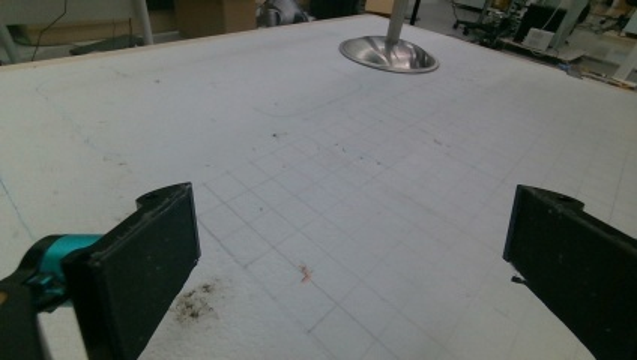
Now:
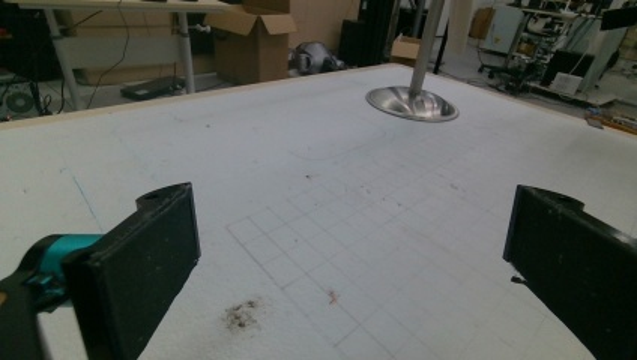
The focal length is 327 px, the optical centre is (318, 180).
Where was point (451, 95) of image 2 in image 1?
[430, 45]
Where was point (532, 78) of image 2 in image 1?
[506, 34]
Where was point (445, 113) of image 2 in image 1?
[424, 64]
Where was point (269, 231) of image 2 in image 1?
[229, 200]
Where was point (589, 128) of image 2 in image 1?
[570, 78]
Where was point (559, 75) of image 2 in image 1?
[532, 31]
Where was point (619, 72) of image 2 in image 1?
[588, 28]
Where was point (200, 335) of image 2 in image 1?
hidden
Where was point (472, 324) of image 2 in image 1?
[464, 294]
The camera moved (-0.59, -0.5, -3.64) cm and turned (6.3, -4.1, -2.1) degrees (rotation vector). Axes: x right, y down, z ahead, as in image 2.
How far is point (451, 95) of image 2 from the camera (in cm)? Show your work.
In image 1: (430, 45)
Lens distortion: small
Without the rotation = (430, 45) rotated by (-6.3, 4.1, 2.1) degrees = (456, 87)
Shift in y = 87 - 95 = -8 px, too small to triangulate
Estimated depth: about 60.4 cm
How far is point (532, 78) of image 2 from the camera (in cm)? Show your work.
In image 1: (506, 34)
Lens distortion: small
Without the rotation = (506, 34) rotated by (-6.3, 4.1, 2.1) degrees = (534, 77)
Shift in x = 534 - 532 = 2 px, too small to triangulate
Estimated depth: about 324.8 cm
